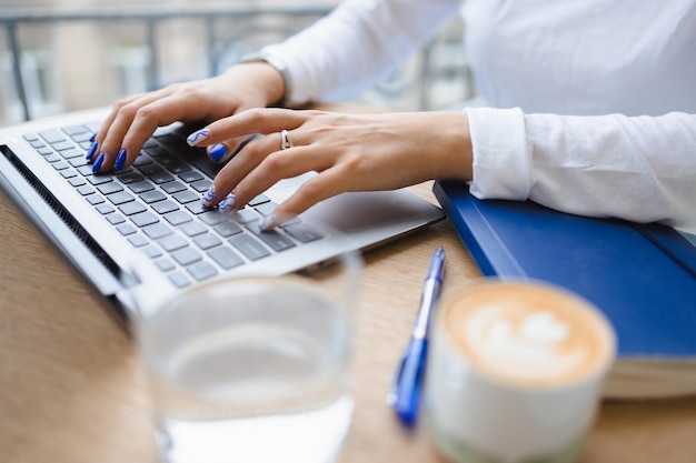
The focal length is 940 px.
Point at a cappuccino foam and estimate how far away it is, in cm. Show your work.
Location: (527, 333)
Edges: (443, 315), (612, 351)
Size in pixels = sqrt((612 - 443)^2 + (351 - 315)^2) = 173 px
Real size: about 8.5 cm
Depth = focal length * real size / size in pixels = 940 * 8.5 / 173 = 46.2 cm
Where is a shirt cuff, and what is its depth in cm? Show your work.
Location: (499, 153)
Edges: (493, 109), (506, 199)
Size in pixels = sqrt((506 - 493)^2 + (199 - 109)^2) = 91 px
Real size: about 6.3 cm
Depth = focal length * real size / size in pixels = 940 * 6.3 / 91 = 65.1 cm
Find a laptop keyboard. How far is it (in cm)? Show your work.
Location: (169, 205)
Edges: (25, 134), (291, 248)
Size in pixels = sqrt((291 - 25)^2 + (248 - 134)^2) = 289 px
Real size: about 20.0 cm
Depth = focal length * real size / size in pixels = 940 * 20.0 / 289 = 65.1 cm
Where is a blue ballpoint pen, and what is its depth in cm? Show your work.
Location: (416, 348)
Edges: (400, 419), (440, 248)
Size in pixels = sqrt((440 - 400)^2 + (419 - 248)^2) = 176 px
Real size: about 9.6 cm
Depth = focal length * real size / size in pixels = 940 * 9.6 / 176 = 51.3 cm
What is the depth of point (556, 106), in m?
0.859
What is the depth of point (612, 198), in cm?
64.9
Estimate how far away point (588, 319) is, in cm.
46.7
